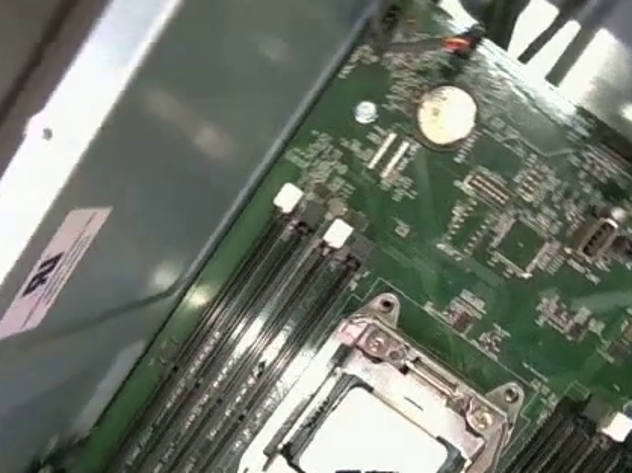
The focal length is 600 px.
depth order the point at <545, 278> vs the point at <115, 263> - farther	point at <545, 278>
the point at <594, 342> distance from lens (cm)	21.3
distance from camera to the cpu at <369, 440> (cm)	21.5
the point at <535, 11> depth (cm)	22.5
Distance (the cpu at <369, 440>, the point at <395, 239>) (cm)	7.4
